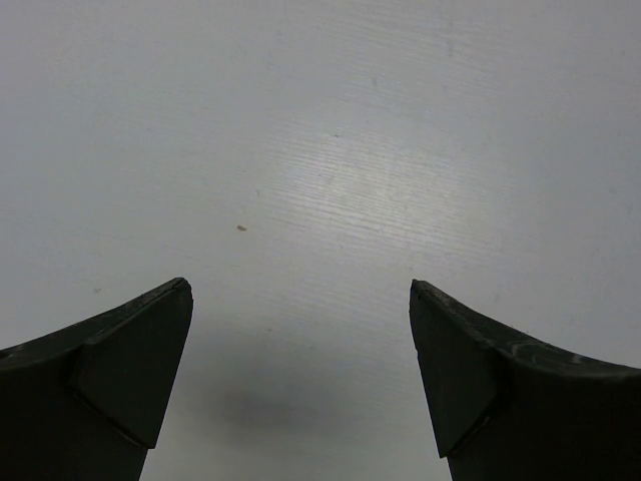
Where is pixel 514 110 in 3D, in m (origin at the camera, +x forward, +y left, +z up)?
(0.300, -0.155, 0.103)

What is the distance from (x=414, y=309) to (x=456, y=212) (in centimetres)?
17.6

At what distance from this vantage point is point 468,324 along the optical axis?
9.8 cm

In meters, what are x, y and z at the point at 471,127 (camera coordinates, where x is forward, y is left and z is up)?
(0.300, -0.121, 0.089)

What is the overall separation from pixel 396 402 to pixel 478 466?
0.215 metres

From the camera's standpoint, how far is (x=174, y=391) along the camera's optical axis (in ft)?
0.967

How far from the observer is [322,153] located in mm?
301

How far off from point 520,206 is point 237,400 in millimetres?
258

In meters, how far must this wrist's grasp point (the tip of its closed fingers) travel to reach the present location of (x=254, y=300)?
0.154

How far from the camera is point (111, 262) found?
30.0 cm

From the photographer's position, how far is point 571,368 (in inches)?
2.64

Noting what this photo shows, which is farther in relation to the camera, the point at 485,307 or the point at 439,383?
the point at 485,307

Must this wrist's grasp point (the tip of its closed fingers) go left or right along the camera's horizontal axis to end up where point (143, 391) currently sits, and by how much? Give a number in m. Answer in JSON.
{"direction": "left", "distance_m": 0.042}

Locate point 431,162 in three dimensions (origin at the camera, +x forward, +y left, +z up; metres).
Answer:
(0.299, -0.090, 0.062)

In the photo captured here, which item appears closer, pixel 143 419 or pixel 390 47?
pixel 143 419

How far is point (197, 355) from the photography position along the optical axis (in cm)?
29.6

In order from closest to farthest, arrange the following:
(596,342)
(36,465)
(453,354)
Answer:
(36,465) < (453,354) < (596,342)

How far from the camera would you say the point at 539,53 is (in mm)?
302

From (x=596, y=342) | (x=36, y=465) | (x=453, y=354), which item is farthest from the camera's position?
(x=596, y=342)

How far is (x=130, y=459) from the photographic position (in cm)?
10.2

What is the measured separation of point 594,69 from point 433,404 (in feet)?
1.033

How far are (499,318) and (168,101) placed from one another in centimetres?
30.2

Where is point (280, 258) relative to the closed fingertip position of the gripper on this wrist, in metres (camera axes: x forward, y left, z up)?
(0.148, 0.019, 0.006)

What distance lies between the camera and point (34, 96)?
12.15 inches

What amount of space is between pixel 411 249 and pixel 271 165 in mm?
123

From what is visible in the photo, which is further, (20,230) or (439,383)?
(20,230)

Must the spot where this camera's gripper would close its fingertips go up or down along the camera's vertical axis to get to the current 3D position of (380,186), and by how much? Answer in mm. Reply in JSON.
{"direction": "up", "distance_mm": 60}
